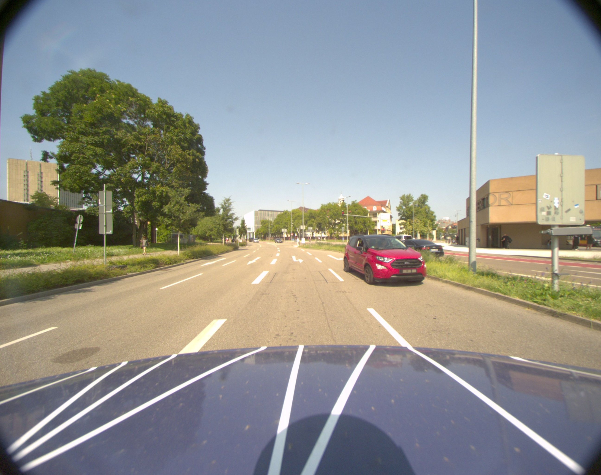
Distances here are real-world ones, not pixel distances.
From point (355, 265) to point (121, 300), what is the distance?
756 cm

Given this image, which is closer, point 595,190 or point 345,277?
point 345,277

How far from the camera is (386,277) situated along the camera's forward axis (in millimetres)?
6347

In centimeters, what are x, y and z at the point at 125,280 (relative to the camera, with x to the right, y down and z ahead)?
(-768, 176, 921)

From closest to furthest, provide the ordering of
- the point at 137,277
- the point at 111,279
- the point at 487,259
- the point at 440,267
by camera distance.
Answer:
the point at 440,267, the point at 111,279, the point at 137,277, the point at 487,259

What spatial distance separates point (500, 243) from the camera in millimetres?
25265

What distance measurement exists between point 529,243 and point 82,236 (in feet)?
177

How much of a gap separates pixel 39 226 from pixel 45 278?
24804 mm

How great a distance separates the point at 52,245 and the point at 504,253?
4629cm

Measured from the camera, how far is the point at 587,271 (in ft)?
31.4

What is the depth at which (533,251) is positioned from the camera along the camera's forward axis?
20948 millimetres

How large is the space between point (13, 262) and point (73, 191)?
17336 millimetres

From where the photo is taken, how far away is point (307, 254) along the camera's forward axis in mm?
19837

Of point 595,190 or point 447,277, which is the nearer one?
point 447,277

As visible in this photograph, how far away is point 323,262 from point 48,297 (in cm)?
1179

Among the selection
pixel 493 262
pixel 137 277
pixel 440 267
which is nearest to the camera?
pixel 440 267

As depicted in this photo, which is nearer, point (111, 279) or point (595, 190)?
point (111, 279)

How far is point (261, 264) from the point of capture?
44.3 feet

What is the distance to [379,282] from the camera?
6589 mm

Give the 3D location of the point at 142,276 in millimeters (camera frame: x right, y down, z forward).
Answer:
(-7704, 1746, 10201)

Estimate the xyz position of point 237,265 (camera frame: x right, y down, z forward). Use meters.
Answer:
(-4.14, 1.66, 13.65)

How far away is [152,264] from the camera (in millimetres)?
11629

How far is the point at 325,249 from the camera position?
24.2m
